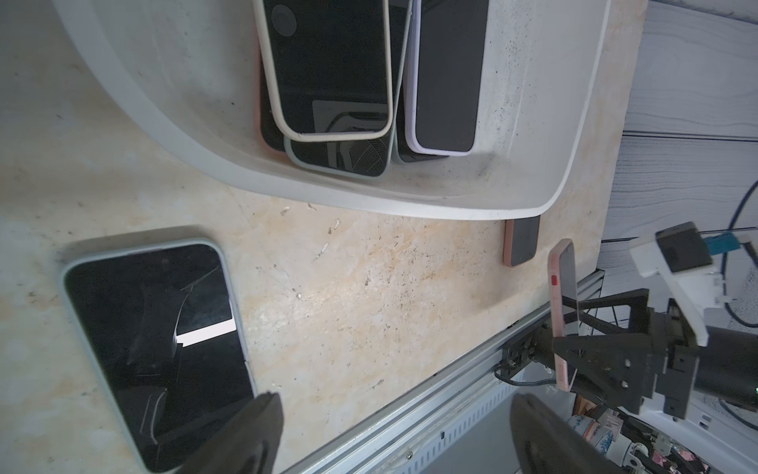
In the end effector's frame, what is the left/right and up/down move toward the cream-cased phone seen at (x=328, y=69) in mm? Just the number. Positive means right and down.
[-33, -105]
Give me the range from the camera to the lilac-cased phone seen at (x=447, y=82). (in mm) Just the number.
209
Horizontal and vertical move so the jaws point at the lilac-cased phone seen at (x=447, y=82) in mm? Just the number. Count right and down as positive.
[48, -103]
From this vantage point, how far off is the cream-cased phone seen at (x=328, y=69) in mm? Just the number.
149
